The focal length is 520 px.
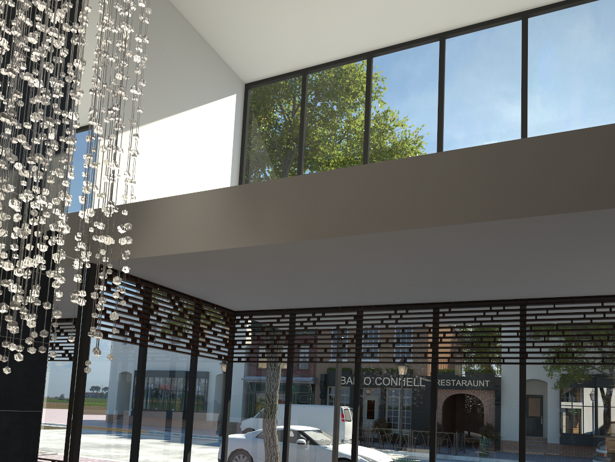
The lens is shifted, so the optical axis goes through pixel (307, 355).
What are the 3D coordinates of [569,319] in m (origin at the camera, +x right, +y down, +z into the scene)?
(2.51, -0.34, 4.96)

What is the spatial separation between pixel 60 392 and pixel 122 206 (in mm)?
1691

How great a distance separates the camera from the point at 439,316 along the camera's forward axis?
18.0 ft

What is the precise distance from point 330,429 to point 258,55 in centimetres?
469

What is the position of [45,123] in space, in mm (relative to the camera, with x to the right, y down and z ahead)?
(-1264, -1120, 2497)

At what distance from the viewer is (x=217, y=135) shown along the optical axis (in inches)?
253

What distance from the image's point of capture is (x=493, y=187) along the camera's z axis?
3192 mm

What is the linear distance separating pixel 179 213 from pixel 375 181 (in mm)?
1664

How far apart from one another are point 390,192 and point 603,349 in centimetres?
283

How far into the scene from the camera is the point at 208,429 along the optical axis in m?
6.27

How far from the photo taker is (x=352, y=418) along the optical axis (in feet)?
19.2

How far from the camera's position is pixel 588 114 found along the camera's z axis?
17.0 ft

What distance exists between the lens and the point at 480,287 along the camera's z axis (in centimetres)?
480

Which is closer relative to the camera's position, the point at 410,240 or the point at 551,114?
the point at 410,240

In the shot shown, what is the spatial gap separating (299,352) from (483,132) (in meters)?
3.14

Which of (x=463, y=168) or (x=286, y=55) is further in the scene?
(x=286, y=55)

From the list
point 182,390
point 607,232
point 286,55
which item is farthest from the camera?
point 286,55

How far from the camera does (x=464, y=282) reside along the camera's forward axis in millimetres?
4649

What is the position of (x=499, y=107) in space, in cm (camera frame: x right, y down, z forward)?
(206, -266, 555)

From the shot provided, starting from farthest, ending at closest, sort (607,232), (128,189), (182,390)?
(182,390), (128,189), (607,232)

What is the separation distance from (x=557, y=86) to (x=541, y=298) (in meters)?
2.23

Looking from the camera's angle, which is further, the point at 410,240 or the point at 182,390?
the point at 182,390

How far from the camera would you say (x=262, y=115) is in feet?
22.6
